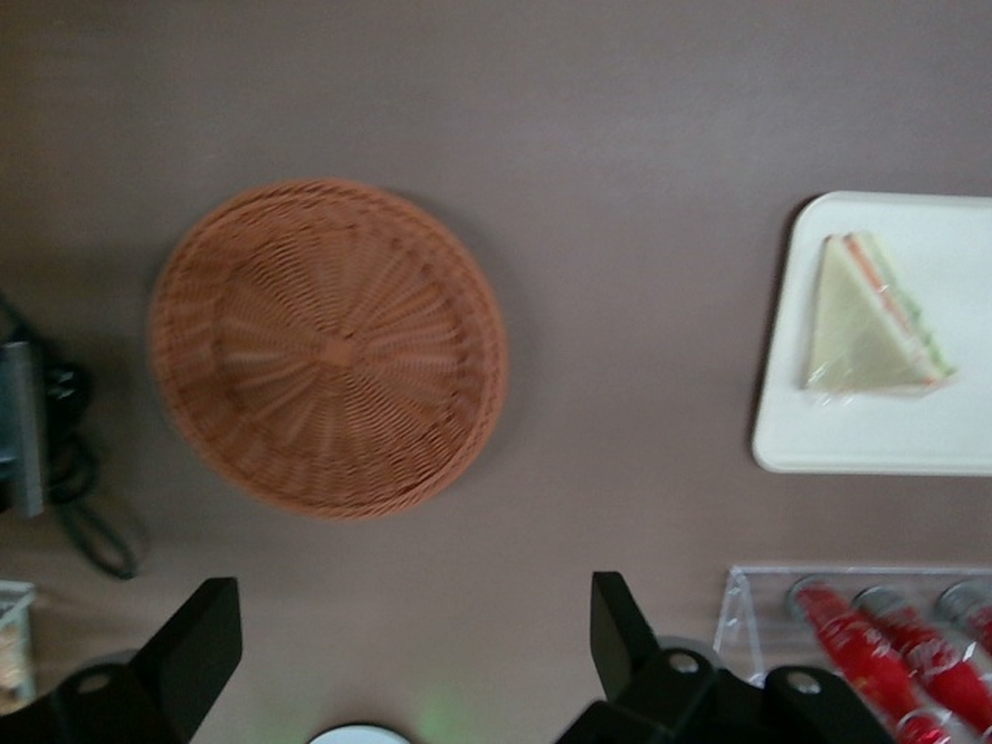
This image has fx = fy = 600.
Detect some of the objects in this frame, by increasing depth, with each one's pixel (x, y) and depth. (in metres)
- white rectangular tray: [941, 247]; 0.536 m
- round wicker basket: [329, 347]; 0.539 m
- red soda bottle: [935, 662]; 0.540 m
- wrapped sandwich: [868, 335]; 0.556 m
- clear plastic container: [757, 634]; 0.663 m

